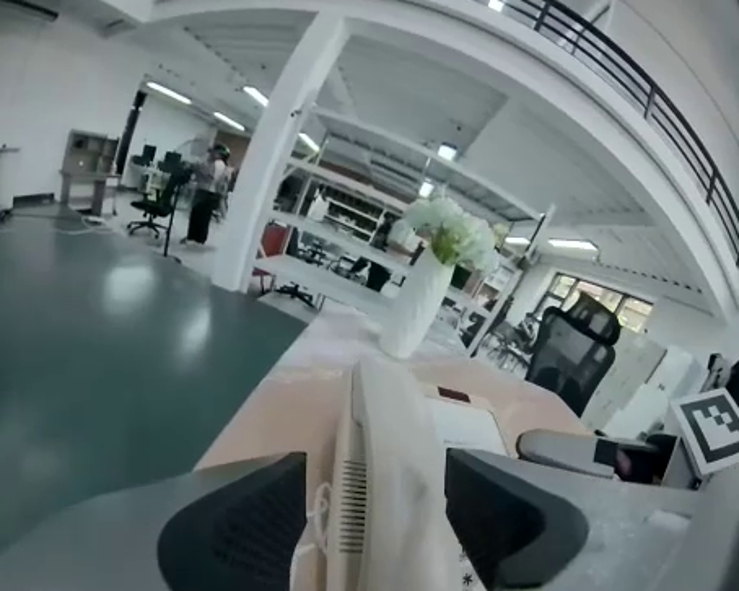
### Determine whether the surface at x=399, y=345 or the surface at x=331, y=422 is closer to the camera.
The surface at x=331, y=422

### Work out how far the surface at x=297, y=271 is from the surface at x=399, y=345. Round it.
6 ft

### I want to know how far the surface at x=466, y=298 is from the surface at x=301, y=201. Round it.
6 ft

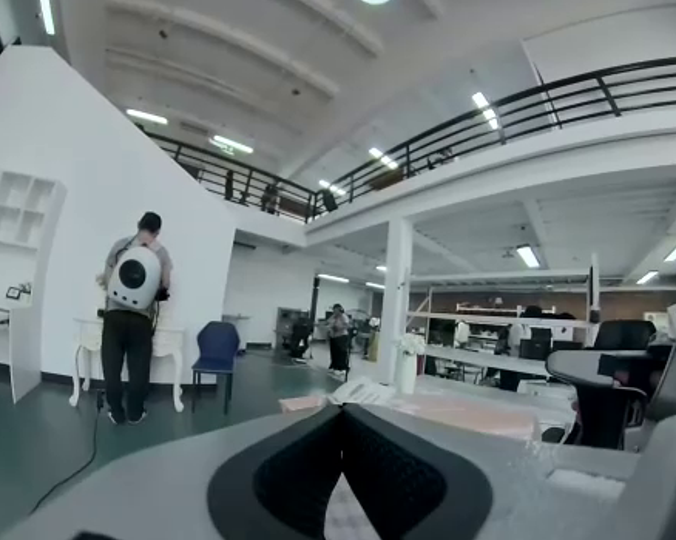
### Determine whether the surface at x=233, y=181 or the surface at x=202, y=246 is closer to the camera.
The surface at x=202, y=246

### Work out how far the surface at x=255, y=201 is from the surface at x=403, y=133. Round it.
14 ft

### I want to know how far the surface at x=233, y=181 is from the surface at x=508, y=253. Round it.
18 ft

